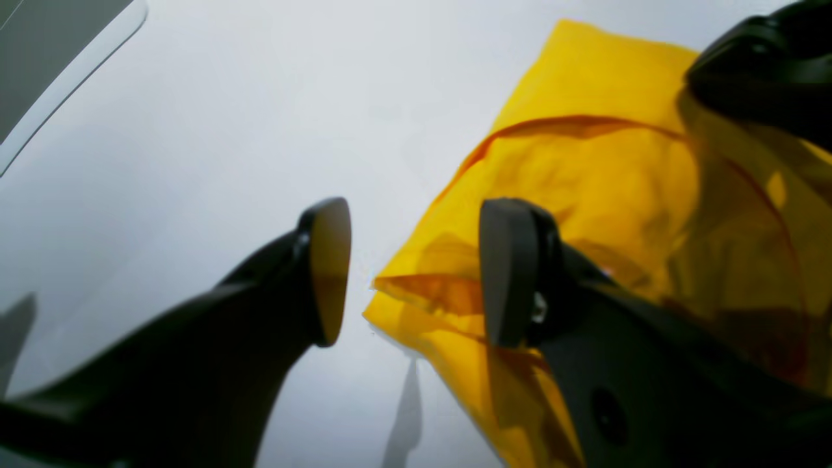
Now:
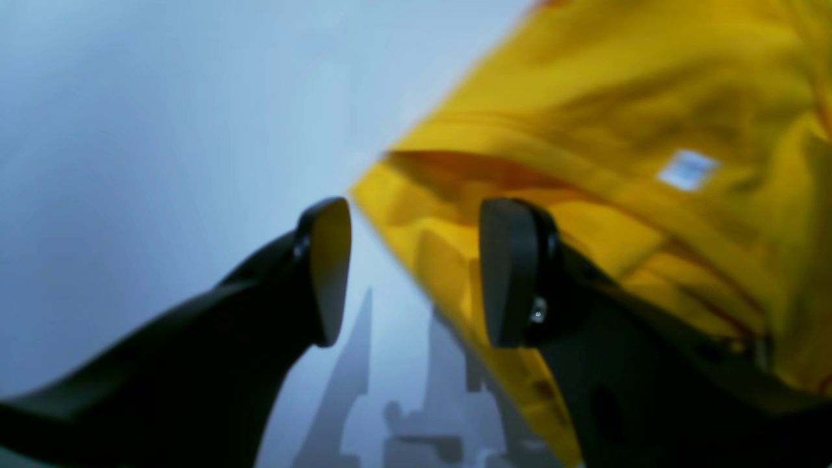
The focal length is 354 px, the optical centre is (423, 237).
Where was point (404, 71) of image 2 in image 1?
[371, 215]
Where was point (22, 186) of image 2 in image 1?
[91, 332]
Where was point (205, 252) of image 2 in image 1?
hidden
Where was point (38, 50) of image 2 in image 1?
[100, 221]
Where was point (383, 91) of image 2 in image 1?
[357, 232]
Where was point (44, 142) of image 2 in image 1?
[107, 295]
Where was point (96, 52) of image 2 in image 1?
[144, 220]
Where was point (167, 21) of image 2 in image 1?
[196, 192]
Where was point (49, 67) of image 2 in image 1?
[109, 234]
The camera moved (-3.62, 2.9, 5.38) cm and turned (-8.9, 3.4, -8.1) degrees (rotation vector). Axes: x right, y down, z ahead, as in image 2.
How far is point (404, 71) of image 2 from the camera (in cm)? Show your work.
Match in image 1: (371, 215)
Lens distortion: small
With the camera's turn undone = (371, 215) rotated by (8.9, -3.4, 8.1) degrees = (356, 149)
Shift in y = 149 - 71 = 78 px
Pixels from centre = 149 - 237 = -88 px
Depth = (focal length * move down - pixels from centre * move ahead) / shift = (354 * 2.9 - (-88) * 5.38) / 78 = (1026.6 - (-473.44)) / 78 = 1500.04 / 78 = 19.2 cm
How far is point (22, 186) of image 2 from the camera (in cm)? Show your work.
Match in image 1: (91, 332)
Lens distortion: too large to triangulate
Depth ~ 23.6 cm
